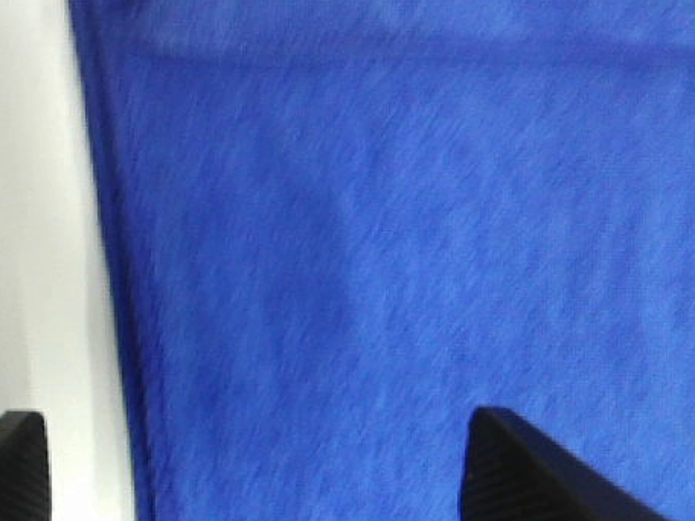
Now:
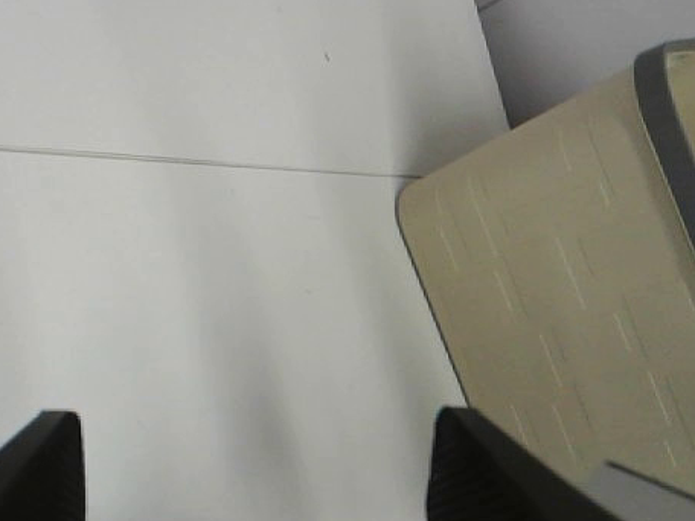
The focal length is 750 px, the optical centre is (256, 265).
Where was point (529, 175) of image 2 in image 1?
out of view
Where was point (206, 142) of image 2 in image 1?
out of view
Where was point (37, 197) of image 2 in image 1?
out of view
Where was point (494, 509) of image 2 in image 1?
on the gripper
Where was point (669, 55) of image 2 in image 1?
out of view
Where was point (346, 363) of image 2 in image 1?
out of view
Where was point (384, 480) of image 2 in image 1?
out of view
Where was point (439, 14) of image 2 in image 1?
out of view
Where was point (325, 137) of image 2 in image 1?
out of view
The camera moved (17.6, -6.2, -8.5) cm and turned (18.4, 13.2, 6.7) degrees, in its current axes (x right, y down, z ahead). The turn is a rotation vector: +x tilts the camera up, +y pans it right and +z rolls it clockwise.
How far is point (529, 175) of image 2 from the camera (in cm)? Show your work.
In image 1: out of view, so can't triangulate
Estimated depth ≈ 52.3 cm
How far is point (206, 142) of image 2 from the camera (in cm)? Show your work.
In image 1: out of view, so can't triangulate
Estimated depth ≈ 48.7 cm
